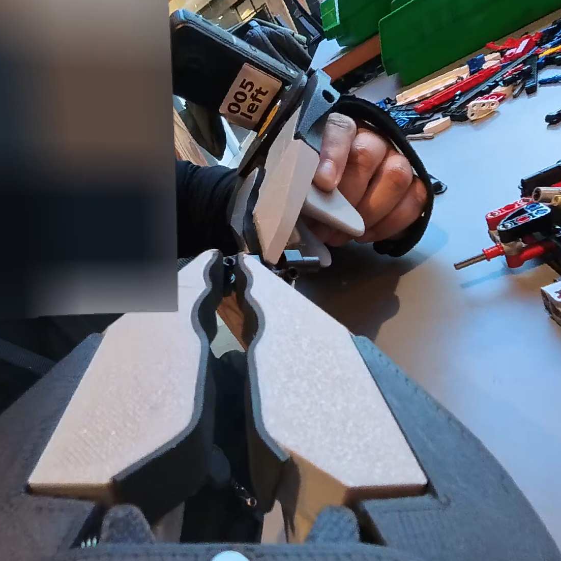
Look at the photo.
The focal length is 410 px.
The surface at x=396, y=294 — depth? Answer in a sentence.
It's about 269 millimetres away.
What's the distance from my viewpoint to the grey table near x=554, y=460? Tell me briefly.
About 153 millimetres.
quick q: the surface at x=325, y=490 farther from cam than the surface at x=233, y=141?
no
